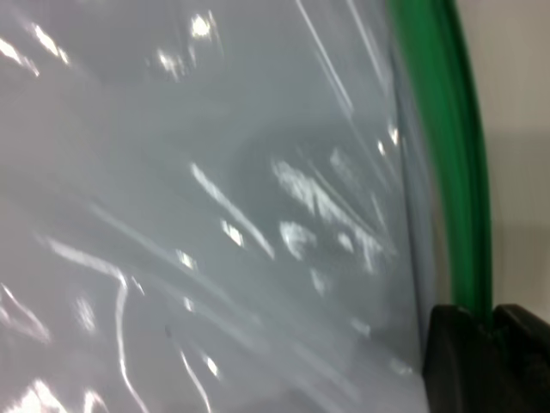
how far away is the spot at pixel (522, 264) from the camera in this shot
(Unit: millimetres) No need to be exact. Spell it out.
=> One hundred sixteen millimetres.
Report the depth value at the spot at pixel (542, 62). (Unit: millimetres) No need to be exact. Spell it out.
=> One hundred four millimetres.
What depth would a depth sensor at the camera report for the spot at pixel (516, 109) in millimetres? No need to be exact. Spell it out.
=> One hundred ten millimetres.
Tell me the distance between the spot at pixel (542, 62) and the spot at pixel (491, 79). (Unit: millimetres) No need to be exact. Spell it out.
=> Ten millimetres.
